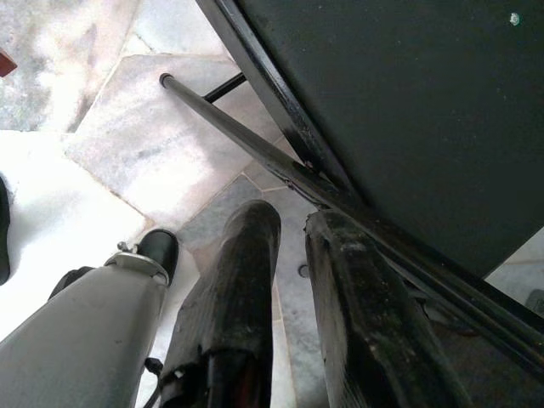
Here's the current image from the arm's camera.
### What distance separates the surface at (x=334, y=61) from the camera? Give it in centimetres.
Maybe 25.0cm.

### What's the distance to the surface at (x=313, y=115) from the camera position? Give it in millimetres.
It's about 250mm away.

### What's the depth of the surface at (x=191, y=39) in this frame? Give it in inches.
Its depth is about 24.4in.

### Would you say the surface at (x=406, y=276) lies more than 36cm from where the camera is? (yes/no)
no

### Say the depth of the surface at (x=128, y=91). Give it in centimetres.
60.9cm or so.

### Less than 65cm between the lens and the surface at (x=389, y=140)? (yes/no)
yes

